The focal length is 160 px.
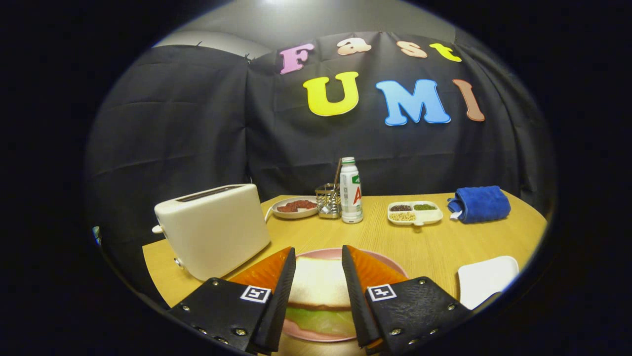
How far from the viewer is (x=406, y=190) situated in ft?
2.30

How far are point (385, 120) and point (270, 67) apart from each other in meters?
0.89

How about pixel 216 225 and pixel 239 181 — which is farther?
pixel 239 181

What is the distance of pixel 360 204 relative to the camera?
1.476 feet

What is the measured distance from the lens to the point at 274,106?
2.753ft

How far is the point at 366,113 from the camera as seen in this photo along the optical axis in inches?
27.14

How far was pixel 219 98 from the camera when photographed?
0.71 meters

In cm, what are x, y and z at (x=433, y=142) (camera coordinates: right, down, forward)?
(53.2, -22.6, 60.2)

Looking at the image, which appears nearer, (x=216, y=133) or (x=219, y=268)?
(x=219, y=268)

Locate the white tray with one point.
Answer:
(486, 279)

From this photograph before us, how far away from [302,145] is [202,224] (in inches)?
27.97

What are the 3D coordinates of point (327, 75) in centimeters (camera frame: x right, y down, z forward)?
(3.5, -69.0, 70.3)

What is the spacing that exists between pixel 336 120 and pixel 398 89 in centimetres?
38.1

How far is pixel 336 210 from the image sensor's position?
0.51 m

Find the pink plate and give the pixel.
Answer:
[390,264]

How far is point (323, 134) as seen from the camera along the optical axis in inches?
30.81

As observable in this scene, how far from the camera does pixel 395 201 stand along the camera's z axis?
0.58m

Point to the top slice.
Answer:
[320, 283]

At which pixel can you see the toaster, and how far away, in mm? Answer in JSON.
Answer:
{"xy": [212, 227], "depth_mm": 216}

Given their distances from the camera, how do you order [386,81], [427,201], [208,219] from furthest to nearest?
[386,81], [427,201], [208,219]

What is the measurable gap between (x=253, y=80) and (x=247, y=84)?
5.7 centimetres
